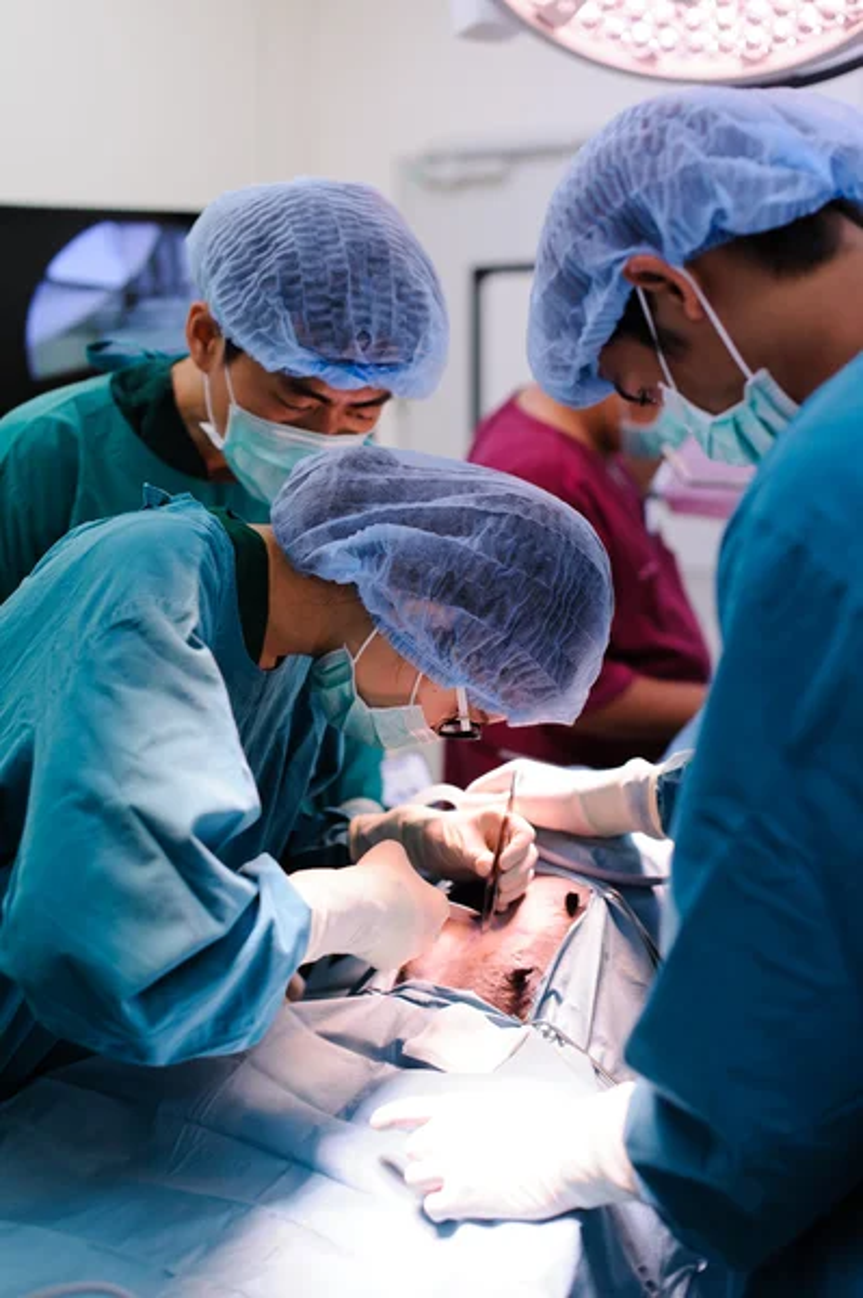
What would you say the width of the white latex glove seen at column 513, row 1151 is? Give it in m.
0.10 m

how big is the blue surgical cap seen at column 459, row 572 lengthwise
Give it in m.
0.29 m

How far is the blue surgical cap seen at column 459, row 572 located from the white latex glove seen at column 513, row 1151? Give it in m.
0.45 m

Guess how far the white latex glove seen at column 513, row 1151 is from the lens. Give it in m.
1.41 m

